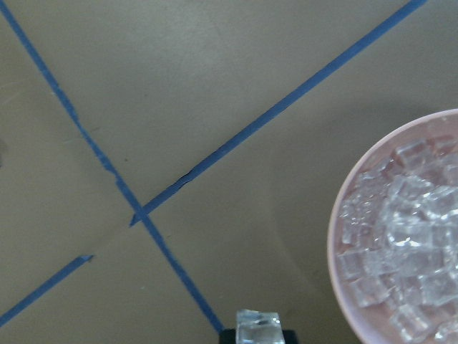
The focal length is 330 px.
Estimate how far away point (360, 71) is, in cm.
33.3
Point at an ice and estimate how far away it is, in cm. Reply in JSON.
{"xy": [258, 327], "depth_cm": 15.0}
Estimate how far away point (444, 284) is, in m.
0.262
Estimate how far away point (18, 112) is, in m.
0.390
